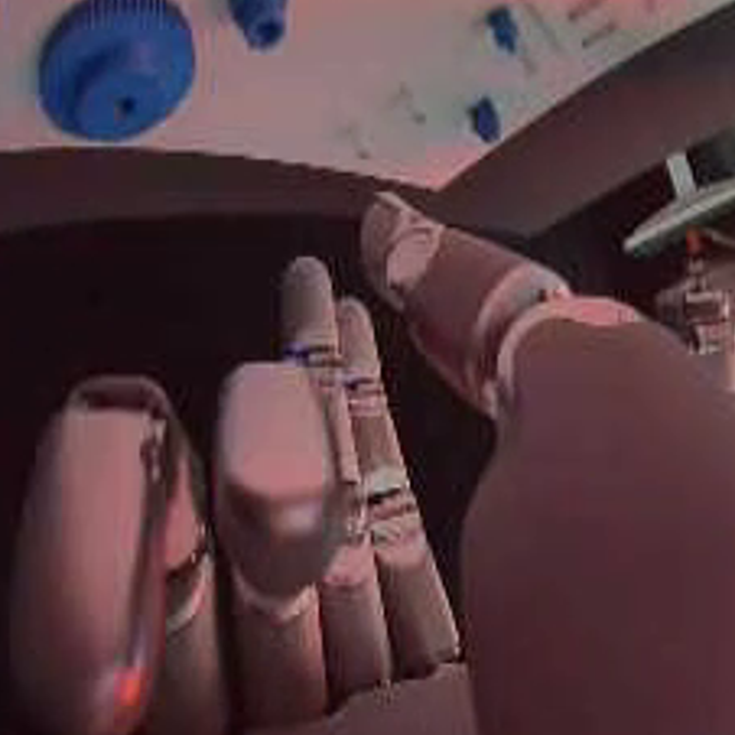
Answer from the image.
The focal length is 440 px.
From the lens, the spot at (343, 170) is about 0.323 m away.
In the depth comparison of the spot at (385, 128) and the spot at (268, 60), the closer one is the spot at (268, 60).
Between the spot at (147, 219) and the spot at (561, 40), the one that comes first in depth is the spot at (561, 40).
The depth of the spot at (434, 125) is 0.298 m.
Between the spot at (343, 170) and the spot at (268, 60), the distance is 0.136 m.
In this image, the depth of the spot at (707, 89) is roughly 0.347 m.
